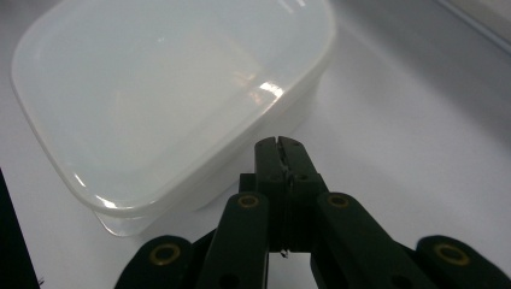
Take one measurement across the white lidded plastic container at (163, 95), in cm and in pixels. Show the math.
True span: about 13.2 cm
Edge pixels: (28, 118), (300, 118)
Span in pixels = 300 - 28 = 272 px
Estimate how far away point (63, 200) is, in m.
0.16
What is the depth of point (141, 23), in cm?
11.7
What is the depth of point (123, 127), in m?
0.10
